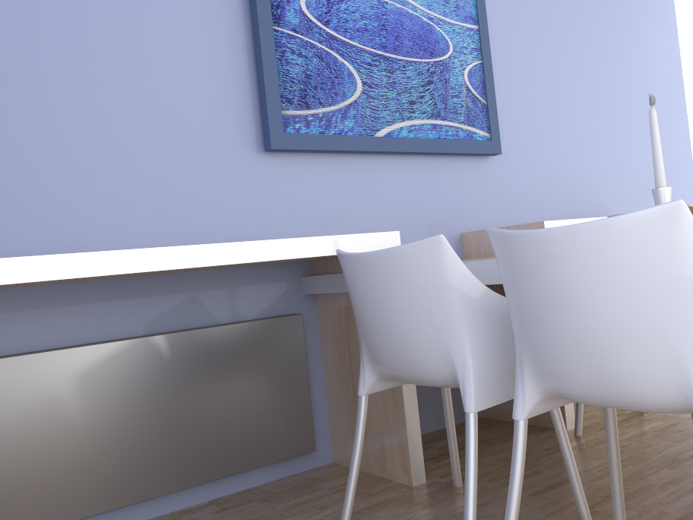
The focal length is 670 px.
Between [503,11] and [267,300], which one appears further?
[503,11]

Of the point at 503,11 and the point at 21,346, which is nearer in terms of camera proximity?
the point at 21,346

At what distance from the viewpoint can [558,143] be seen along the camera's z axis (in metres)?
3.56

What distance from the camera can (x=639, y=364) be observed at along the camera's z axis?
122 centimetres

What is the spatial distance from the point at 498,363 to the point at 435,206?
1.43 meters

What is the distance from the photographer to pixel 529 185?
339 cm

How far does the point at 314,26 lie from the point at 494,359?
1.56m

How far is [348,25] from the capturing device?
8.84 ft

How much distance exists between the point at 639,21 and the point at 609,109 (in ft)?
2.33

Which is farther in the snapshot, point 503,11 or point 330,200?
point 503,11

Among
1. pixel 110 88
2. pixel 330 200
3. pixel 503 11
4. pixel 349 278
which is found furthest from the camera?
pixel 503 11

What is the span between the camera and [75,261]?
164 cm

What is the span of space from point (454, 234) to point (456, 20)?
38.5 inches

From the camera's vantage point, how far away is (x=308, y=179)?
2.61 metres

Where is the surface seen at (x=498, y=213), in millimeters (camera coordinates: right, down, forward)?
(728, -225, 3242)

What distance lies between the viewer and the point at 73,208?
2.09 m

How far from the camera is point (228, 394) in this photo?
2.27 metres

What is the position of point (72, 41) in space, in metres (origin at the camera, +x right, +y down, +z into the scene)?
(-0.87, -0.69, 2.12)

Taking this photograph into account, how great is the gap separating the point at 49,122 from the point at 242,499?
4.48 feet

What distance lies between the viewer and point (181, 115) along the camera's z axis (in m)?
2.32

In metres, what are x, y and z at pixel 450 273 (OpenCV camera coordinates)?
(0.25, 0.03, 1.61)

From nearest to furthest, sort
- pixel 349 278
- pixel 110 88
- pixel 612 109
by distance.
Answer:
pixel 349 278 → pixel 110 88 → pixel 612 109

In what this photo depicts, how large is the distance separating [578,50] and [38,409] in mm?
3230
